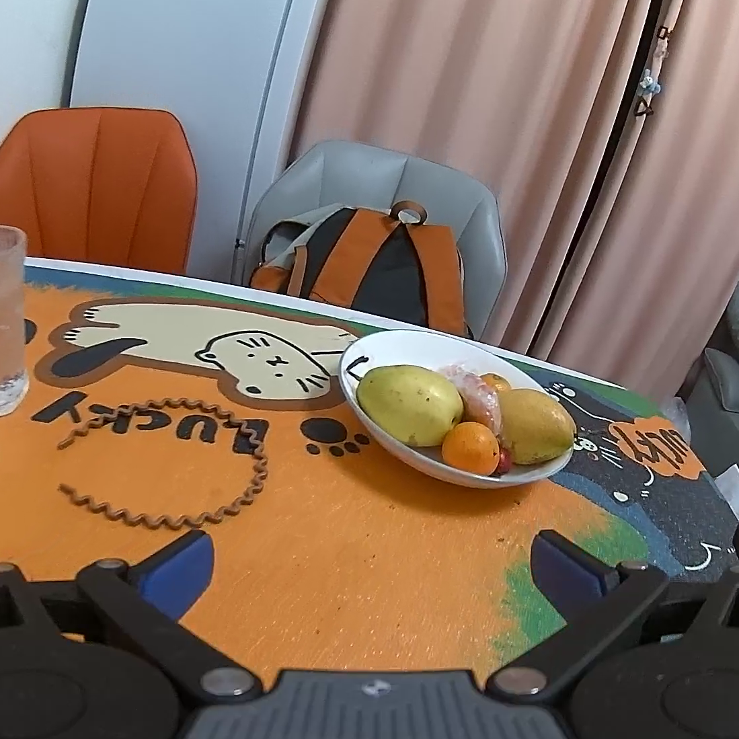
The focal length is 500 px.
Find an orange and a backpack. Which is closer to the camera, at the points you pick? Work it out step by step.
Orange: at (471, 445), depth ≈ 34.2 cm
Backpack: at (366, 260), depth ≈ 79.2 cm
Depths: 34.2 < 79.2
Answer: orange
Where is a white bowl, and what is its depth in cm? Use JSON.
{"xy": [399, 345], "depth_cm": 46.8}
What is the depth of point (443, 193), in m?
0.88
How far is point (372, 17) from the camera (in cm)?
113.9
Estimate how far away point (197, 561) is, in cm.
12.1
